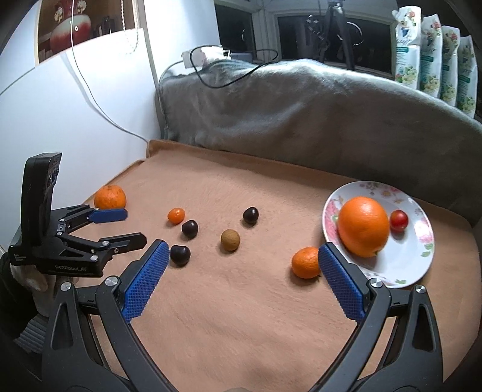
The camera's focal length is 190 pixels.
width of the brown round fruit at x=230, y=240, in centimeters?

2.5 centimeters.

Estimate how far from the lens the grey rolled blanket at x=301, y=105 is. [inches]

9.9 inches.

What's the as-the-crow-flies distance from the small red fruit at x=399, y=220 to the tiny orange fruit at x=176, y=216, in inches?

13.0 inches.

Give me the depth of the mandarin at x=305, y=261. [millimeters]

177 millimeters.

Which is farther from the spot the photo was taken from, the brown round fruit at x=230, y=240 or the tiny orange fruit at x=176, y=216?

The tiny orange fruit.

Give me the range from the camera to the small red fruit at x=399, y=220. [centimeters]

18.5 centimeters.

